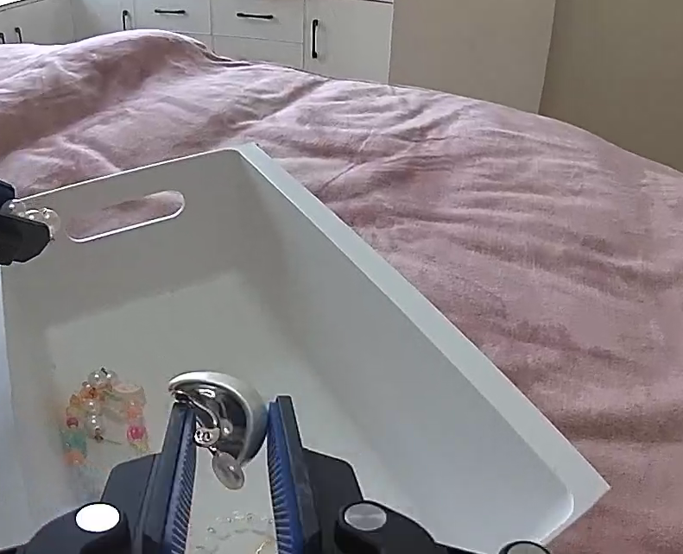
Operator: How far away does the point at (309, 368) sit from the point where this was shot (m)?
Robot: 0.310
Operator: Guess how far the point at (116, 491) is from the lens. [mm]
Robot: 82
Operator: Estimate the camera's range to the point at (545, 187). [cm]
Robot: 52.0
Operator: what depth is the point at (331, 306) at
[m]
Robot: 0.272
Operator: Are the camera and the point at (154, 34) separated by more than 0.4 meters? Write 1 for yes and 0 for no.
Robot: 1
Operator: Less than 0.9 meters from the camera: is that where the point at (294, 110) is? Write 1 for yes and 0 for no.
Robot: 1
